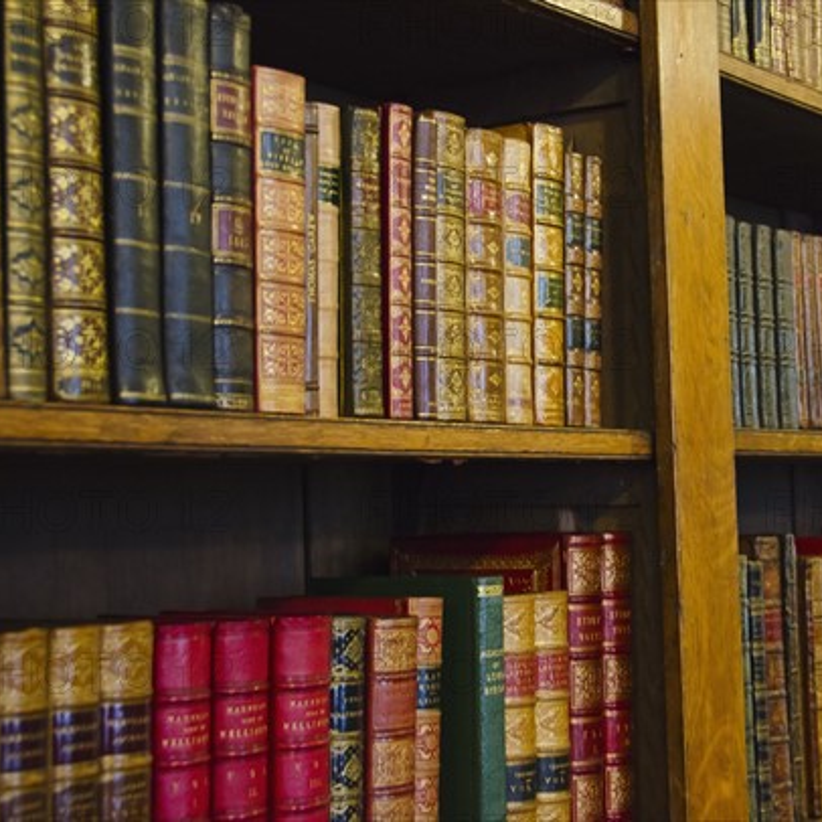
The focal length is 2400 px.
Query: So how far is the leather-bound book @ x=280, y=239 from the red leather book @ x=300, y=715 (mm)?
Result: ~343 millimetres
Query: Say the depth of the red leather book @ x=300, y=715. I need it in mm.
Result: ~1726 millimetres
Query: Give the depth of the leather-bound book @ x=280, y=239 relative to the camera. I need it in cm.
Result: ~173.2 centimetres
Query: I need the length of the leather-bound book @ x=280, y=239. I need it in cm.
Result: ~24.5 centimetres
